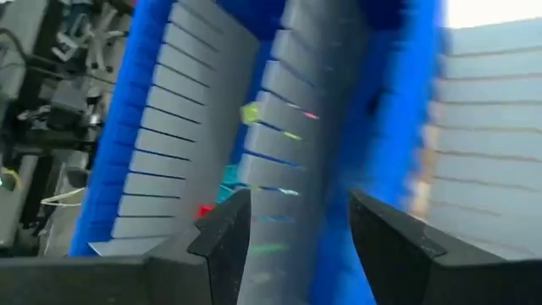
Please identify which of pixel <511, 153> and pixel <316, 264> is nearest the camera. Answer in JSON.
=> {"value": "pixel <511, 153>"}
Estimate the camera's range to pixel <506, 274>. Report lengths in centimeters. A rough figure will do. Answer in JSON.
=> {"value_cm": 4}
Of pixel <224, 119> and pixel <438, 217>, which sits deeper in the scene? Answer in JSON.
=> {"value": "pixel <224, 119>"}
What's the range from the camera to pixel <172, 100>, in centimeters? A rough figure will do. Answer in JSON.
=> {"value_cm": 40}
Pixel <452, 260> is how far from the camera, in centimeters? A rough figure will do. Answer in JSON.
=> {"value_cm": 6}
